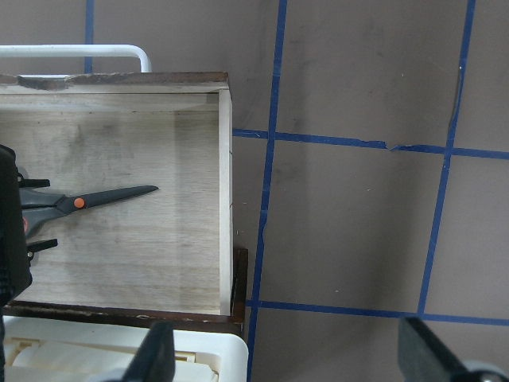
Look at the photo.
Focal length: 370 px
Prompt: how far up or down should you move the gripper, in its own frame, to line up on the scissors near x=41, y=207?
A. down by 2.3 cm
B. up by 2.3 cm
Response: B.

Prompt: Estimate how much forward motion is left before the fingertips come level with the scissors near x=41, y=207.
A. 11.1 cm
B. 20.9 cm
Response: B.

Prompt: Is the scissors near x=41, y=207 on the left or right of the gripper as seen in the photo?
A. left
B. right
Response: A.

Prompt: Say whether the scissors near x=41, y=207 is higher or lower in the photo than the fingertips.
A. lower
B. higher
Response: B.

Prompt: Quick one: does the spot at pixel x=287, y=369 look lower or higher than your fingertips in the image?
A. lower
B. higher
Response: A.

